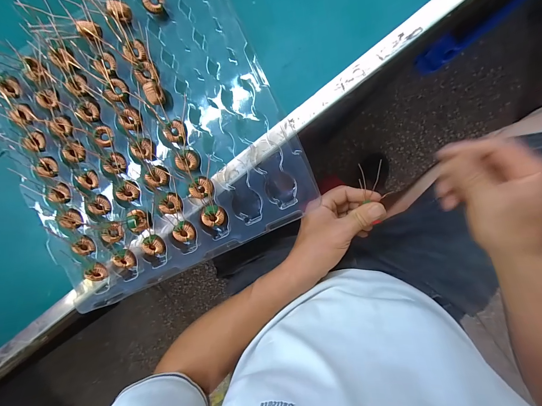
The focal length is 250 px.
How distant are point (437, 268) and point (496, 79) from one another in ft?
2.86

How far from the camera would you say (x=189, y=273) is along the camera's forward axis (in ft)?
3.46

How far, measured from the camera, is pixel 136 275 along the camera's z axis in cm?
26.4

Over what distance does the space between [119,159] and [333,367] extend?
0.29m

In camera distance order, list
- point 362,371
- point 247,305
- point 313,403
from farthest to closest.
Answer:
point 247,305
point 362,371
point 313,403

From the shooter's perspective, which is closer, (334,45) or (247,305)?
(334,45)

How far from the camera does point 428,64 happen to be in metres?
0.79

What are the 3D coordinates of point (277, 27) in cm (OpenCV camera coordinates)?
(0.6, -17.7, 24.7)

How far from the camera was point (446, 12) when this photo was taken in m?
0.22

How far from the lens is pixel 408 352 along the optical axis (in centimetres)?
22.3

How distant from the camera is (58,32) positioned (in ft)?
0.82

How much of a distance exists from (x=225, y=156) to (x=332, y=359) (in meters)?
0.22

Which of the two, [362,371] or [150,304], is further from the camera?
[150,304]

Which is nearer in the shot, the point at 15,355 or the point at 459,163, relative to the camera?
the point at 459,163

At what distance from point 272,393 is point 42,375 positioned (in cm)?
145.6

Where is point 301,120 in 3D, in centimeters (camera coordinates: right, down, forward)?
(3.0, -8.2, 24.3)

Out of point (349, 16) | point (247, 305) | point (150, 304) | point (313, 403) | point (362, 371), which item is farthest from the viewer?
point (150, 304)

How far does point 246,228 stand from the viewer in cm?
24.1

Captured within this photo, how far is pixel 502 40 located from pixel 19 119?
122.6cm

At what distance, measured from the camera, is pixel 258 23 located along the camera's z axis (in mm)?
246

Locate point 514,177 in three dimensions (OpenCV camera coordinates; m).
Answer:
(0.219, -0.023, 0.221)

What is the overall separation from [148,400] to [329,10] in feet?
1.38

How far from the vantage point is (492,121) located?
84.3 centimetres
